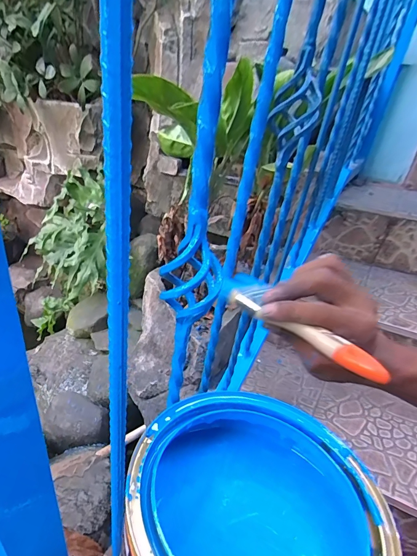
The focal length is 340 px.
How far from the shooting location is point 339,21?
50.2 centimetres

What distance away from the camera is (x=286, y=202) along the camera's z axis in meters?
0.58

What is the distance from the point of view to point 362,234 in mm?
1090

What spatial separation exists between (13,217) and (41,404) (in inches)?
63.90

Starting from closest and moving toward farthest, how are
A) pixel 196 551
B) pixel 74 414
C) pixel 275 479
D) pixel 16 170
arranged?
pixel 196 551 → pixel 275 479 → pixel 74 414 → pixel 16 170

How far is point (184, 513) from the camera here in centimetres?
14.1

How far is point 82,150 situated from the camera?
1.46m

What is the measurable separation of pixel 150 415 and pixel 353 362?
65.9 centimetres

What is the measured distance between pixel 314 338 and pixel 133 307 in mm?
1180

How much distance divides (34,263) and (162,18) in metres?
1.43

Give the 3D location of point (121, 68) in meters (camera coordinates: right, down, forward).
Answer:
(-0.036, -0.075, 0.146)

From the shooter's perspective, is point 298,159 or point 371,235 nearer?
point 298,159

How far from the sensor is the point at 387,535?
13.5cm

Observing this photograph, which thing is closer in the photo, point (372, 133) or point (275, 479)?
point (275, 479)

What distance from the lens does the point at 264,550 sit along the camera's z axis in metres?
0.14

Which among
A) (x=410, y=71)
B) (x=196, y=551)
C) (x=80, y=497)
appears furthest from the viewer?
(x=410, y=71)

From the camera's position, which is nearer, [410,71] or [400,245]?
[400,245]

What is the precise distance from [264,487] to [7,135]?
227.9 cm

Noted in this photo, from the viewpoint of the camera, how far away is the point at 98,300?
1408mm

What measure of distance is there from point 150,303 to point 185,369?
0.25 meters

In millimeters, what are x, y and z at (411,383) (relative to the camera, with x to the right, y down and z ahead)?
(202, 116, 384)

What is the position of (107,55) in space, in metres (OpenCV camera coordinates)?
(-0.040, -0.079, 0.144)

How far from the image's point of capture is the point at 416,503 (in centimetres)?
59.5
